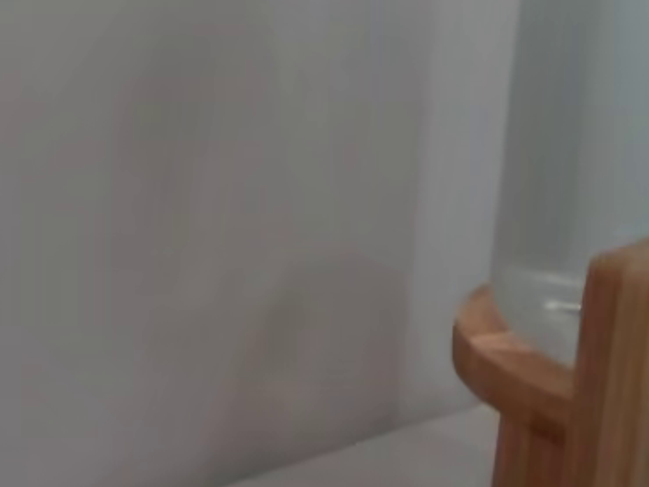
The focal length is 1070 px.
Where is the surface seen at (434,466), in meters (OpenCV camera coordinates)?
(0.045, 0.093, 0.445)

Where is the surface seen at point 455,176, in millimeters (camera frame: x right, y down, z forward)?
(57, -29, 476)

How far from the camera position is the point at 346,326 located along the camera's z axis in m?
0.453

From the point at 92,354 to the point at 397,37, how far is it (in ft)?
0.571

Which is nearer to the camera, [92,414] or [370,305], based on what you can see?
[92,414]

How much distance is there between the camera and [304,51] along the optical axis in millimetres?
402

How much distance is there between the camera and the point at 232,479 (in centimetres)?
43.0

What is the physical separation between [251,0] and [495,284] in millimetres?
145

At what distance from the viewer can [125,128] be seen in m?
0.358

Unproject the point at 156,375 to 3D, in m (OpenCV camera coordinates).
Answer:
(-0.062, 0.049, 0.393)

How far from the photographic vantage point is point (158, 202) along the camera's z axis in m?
0.374

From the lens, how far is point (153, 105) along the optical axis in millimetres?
364

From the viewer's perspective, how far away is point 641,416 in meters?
0.214

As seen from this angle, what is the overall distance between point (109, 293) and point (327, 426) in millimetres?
135

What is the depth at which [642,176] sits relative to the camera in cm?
26.5

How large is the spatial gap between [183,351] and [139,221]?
0.187 feet

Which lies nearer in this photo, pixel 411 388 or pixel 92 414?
pixel 92 414

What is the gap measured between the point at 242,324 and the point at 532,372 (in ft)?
0.566

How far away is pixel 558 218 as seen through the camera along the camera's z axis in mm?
274

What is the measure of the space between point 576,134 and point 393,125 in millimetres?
179

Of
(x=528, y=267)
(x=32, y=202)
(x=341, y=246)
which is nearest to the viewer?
(x=528, y=267)

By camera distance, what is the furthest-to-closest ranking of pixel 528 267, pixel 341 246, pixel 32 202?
pixel 341 246
pixel 32 202
pixel 528 267
